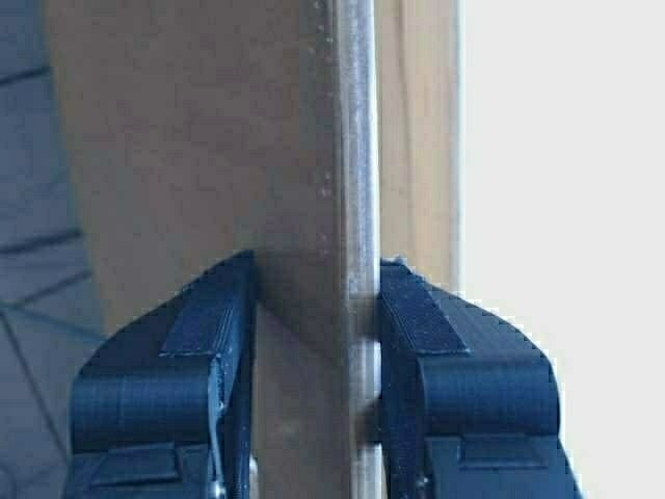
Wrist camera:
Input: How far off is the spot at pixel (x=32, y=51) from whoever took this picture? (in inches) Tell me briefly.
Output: Looks like 29.9 inches.
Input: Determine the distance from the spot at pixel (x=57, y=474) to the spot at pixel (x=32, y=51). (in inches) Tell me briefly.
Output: Approximately 22.9 inches.
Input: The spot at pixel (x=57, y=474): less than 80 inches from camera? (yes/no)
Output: Yes
